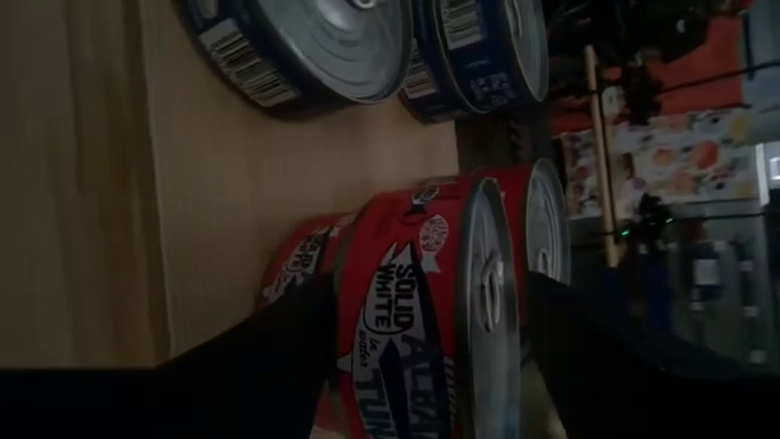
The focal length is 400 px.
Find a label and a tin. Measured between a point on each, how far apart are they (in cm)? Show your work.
Label: at (250, 71), depth ≈ 12.2 cm
Tin: at (310, 55), depth ≈ 11.9 cm
Gap in the image plane ≈ 2.0 cm
Depth gap = 12.2 - 11.9 = 0.3 cm
Distance = √(gap in the image plane² + depth gap²) = √(2.0² + 0.3²) = 2.0 cm
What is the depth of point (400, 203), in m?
0.12
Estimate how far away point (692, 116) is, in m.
2.68
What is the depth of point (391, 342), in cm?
9.7
